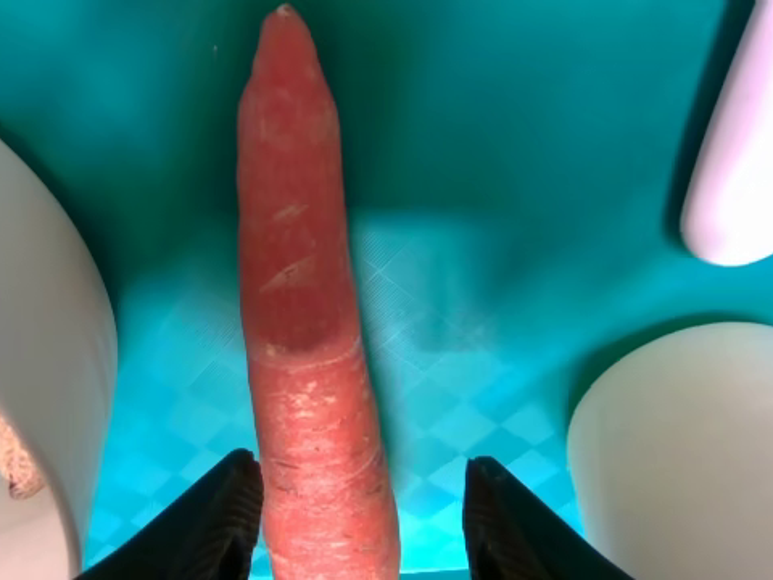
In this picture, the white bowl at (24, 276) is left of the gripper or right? Left.
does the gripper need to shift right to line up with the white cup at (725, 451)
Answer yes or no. Yes.
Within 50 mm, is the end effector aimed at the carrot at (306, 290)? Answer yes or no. Yes.
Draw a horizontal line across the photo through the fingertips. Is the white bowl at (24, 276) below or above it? Above.
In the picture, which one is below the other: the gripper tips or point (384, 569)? Point (384, 569).
